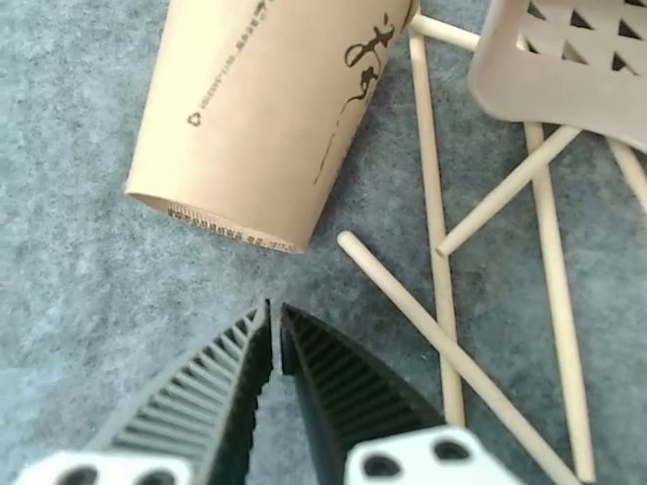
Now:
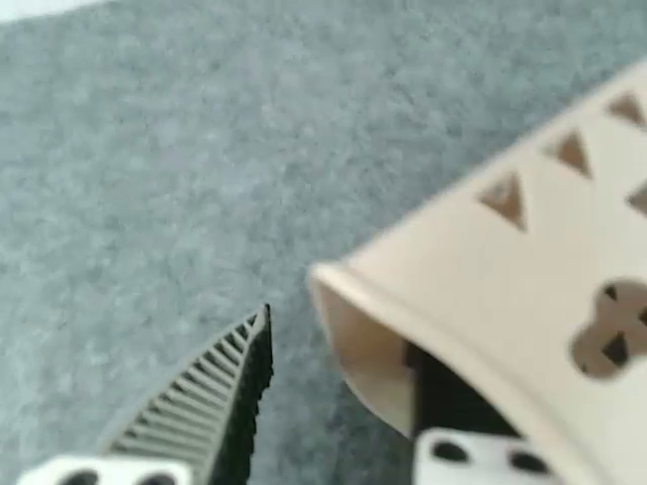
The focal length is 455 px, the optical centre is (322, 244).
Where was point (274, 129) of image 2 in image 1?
out of view
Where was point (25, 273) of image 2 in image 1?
out of view
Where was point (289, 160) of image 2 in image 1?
out of view
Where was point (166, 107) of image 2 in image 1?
out of view
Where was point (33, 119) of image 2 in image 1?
out of view
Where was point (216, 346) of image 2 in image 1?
on the gripper
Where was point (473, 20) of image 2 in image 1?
out of view
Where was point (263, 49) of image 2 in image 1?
out of view
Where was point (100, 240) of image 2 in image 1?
out of view
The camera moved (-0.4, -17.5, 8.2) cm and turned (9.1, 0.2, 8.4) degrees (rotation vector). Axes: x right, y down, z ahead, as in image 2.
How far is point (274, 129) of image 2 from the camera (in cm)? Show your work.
Match in image 1: out of view, so can't triangulate
Depth ≈ 18.6 cm
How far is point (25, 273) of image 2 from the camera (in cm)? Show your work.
Match in image 1: out of view, so can't triangulate
Depth ≈ 17.2 cm
